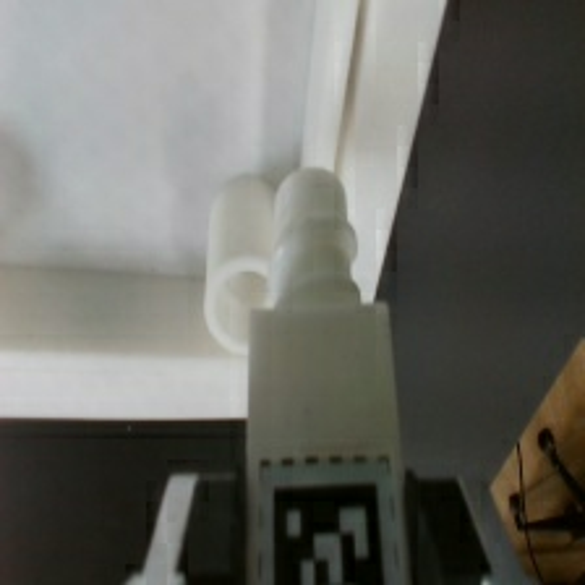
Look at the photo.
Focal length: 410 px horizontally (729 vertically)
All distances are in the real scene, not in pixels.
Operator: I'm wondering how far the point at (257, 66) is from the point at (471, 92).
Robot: 3.3 inches.
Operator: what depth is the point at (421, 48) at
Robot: 4.5 inches.
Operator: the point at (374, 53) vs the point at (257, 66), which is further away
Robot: The point at (257, 66).
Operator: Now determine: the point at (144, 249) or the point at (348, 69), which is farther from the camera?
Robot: The point at (144, 249).
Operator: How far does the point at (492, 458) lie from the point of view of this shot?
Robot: 11.5 inches.
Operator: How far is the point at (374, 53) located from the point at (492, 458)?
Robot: 9.3 inches.
